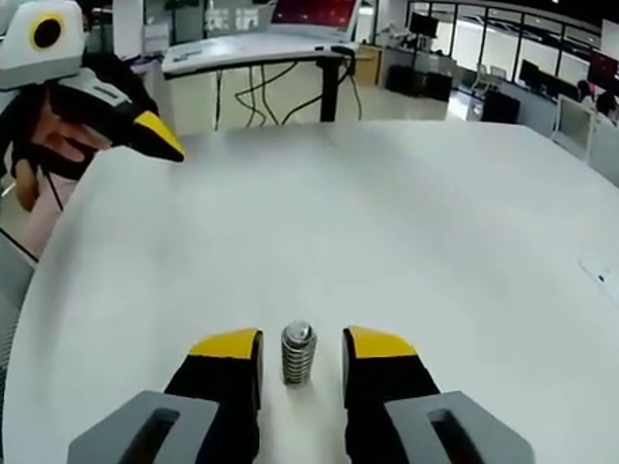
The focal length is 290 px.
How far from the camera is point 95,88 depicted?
0.510 ft

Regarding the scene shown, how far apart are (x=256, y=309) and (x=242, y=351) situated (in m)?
0.103

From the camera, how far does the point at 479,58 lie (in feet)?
13.249

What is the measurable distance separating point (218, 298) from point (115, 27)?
6.126 metres

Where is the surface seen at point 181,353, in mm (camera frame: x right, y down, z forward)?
(-79, 79, 158)

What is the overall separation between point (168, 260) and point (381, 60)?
16.693 ft

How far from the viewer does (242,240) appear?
24.7 centimetres

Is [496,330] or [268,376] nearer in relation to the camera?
[268,376]

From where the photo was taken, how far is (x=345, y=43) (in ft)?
1.046

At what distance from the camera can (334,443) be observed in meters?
0.125

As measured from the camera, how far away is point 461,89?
4403 mm

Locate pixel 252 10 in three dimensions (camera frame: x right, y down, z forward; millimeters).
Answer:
(-1030, -4139, 4127)

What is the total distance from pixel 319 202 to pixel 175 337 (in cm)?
19.6

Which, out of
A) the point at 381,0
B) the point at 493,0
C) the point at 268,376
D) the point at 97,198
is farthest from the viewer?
the point at 381,0

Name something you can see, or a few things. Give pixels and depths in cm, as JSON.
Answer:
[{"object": "little spring", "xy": [298, 353], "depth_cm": 12.3}]

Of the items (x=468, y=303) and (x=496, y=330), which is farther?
(x=468, y=303)

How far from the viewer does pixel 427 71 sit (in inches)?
164.73

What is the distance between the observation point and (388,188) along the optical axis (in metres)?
0.334
